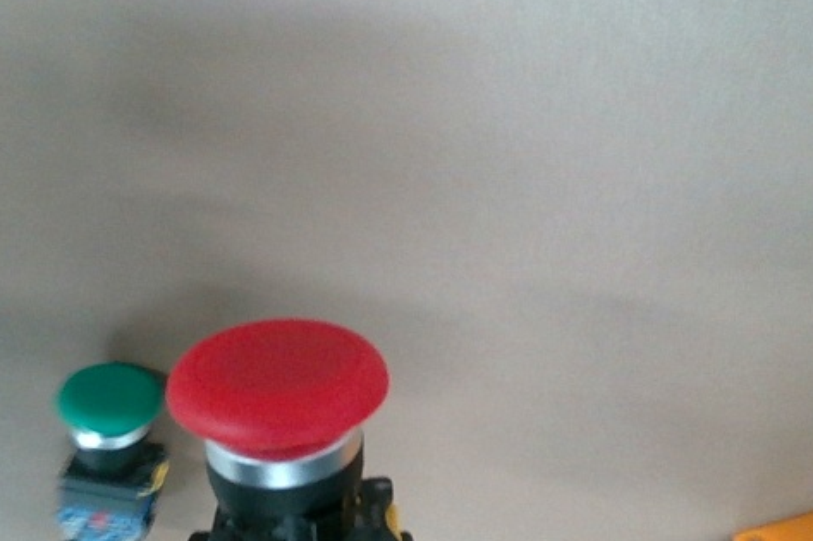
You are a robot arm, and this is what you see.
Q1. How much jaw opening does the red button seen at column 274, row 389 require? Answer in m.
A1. 0.039 metres.

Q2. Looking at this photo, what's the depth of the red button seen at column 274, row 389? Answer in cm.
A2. 11.5 centimetres.

